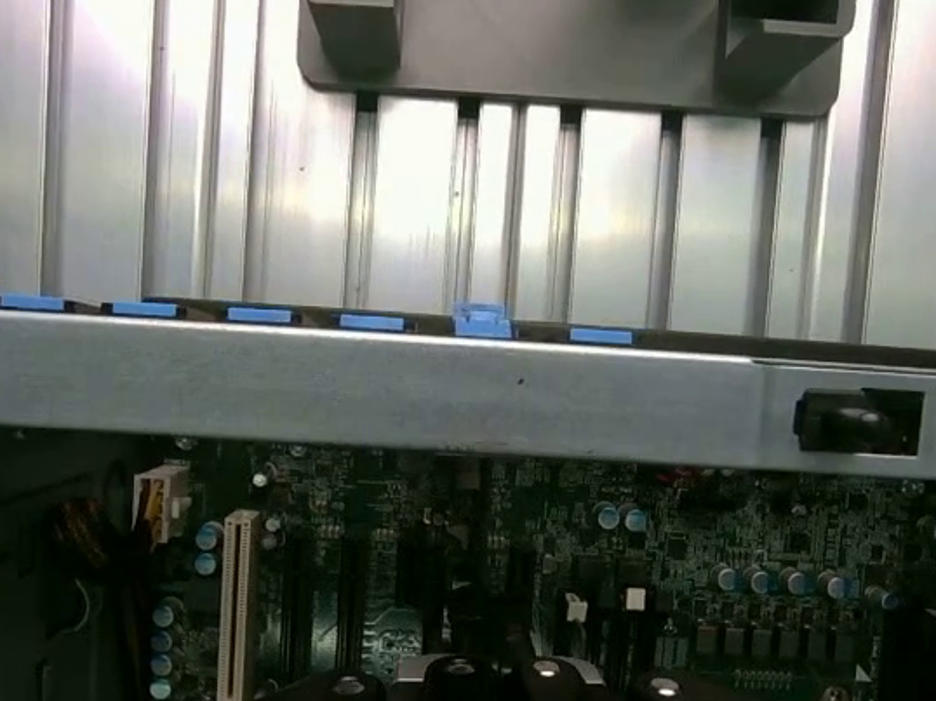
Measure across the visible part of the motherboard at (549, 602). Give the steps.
Real size ≈ 27.6 cm
Endpoints: (154, 582), (889, 620)
Size in pixels = √((889 - 154)² + (620 - 582)²) = 736 px
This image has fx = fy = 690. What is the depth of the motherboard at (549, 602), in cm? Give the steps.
Distance = focal length · real size / size in pixels = 690 · 27.6 / 736 = 25.9 cm
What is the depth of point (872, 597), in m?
0.25
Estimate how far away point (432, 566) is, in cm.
25.2
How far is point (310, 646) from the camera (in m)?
0.25
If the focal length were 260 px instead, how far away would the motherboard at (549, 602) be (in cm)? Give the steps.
Distance = focal length · real size / size in pixels = 260 · 27.6 / 736 = 9.8 cm
